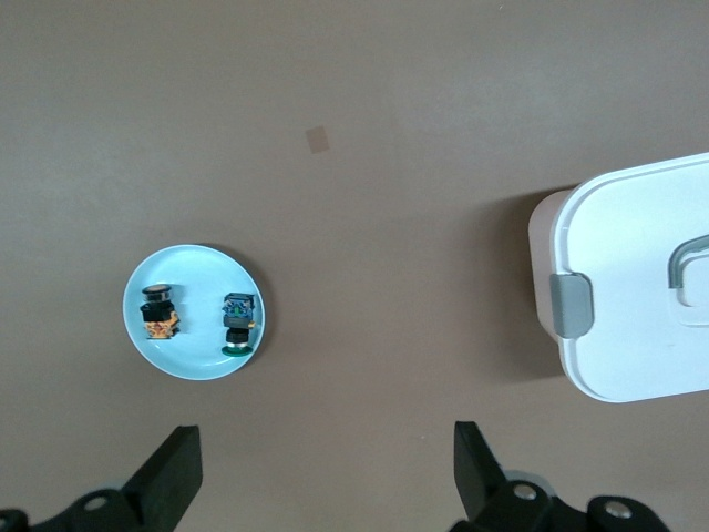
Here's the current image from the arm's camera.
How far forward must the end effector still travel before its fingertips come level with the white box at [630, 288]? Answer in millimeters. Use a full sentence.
In the gripper's forward direction, the gap from the tips to the white box at [630, 288] measures 249 mm.
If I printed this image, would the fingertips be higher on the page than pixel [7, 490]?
Yep.
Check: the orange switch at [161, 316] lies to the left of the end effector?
yep
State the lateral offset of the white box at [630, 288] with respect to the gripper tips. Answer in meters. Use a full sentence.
In the left-right direction, the white box at [630, 288] is displaced from the claw by 0.273 m to the right.
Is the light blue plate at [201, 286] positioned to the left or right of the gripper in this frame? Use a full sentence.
To grasp the light blue plate at [201, 286], the jaws have to slide left.
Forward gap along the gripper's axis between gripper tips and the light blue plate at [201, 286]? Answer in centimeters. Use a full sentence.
In the gripper's forward direction, the gap from the tips to the light blue plate at [201, 286] measures 40.2 cm.
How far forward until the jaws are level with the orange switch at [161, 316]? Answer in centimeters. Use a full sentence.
The orange switch at [161, 316] lies ahead of the gripper tips, along the gripper axis, by 37.8 cm.
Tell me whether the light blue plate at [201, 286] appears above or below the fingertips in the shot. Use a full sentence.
In the shot, the light blue plate at [201, 286] is above the fingertips.
